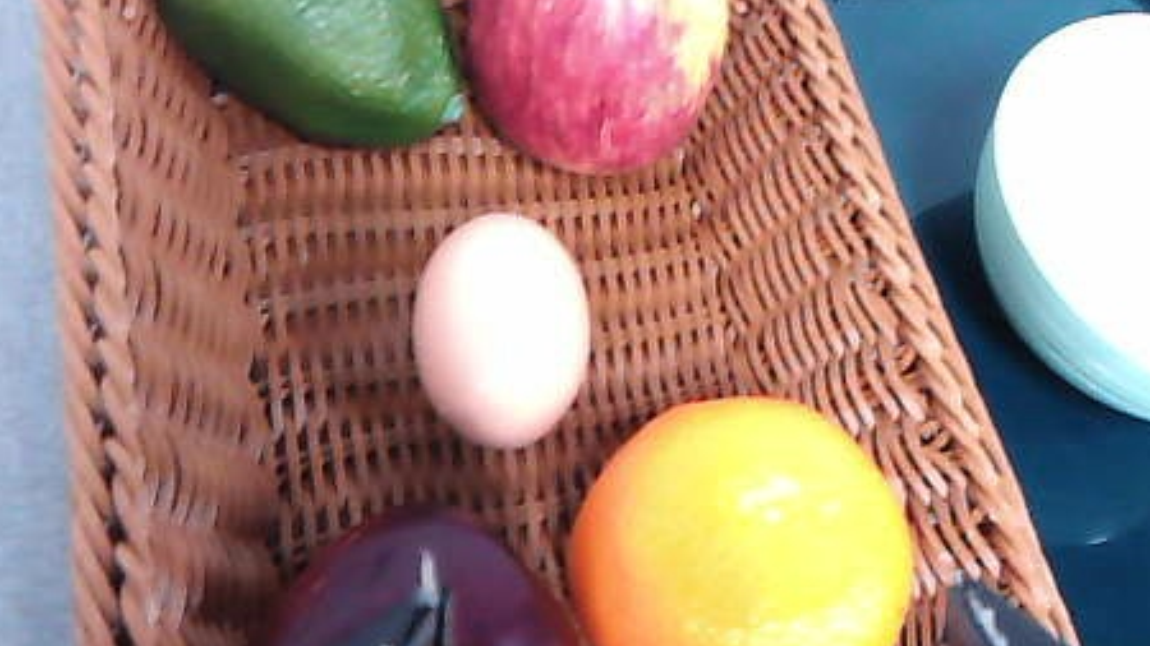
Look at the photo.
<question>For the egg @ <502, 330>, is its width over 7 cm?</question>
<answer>no</answer>
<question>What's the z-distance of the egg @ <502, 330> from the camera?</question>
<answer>27.3 cm</answer>
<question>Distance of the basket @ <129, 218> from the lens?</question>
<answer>25.5 cm</answer>
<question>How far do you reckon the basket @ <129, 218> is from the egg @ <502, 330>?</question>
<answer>8.4 cm</answer>
